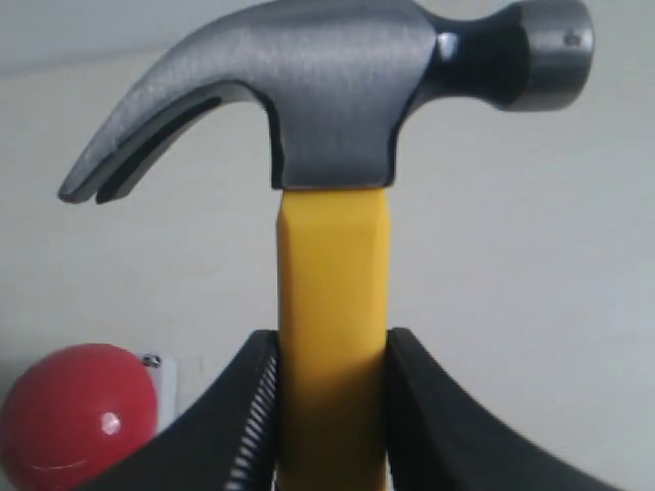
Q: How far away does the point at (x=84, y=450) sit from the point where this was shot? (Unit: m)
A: Depth: 0.275 m.
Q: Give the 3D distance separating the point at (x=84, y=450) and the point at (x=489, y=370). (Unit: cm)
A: Just about 24.4 cm.
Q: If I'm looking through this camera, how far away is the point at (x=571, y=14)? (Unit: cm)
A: Close to 8.8 cm.
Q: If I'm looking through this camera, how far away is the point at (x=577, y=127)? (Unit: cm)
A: 38.9 cm, roughly.
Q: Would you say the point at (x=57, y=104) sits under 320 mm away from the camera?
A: No
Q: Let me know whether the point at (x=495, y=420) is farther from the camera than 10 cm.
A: No
